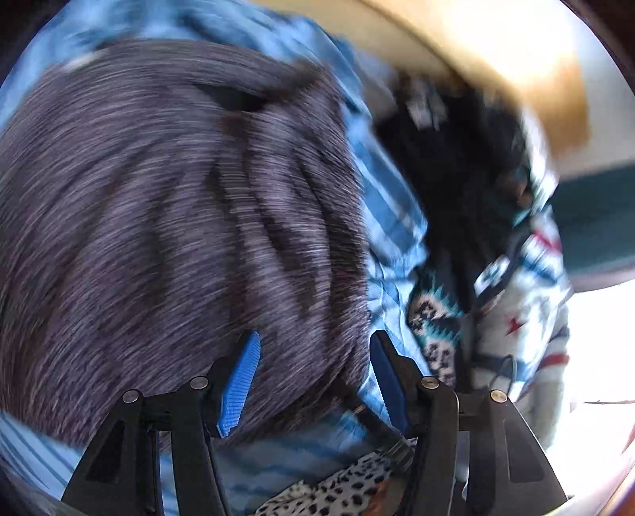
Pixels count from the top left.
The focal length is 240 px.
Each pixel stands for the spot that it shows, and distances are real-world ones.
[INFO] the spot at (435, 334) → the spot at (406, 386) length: 26 centimeters
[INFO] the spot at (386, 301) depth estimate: 26 centimeters
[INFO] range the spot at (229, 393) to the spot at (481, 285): 33 centimeters
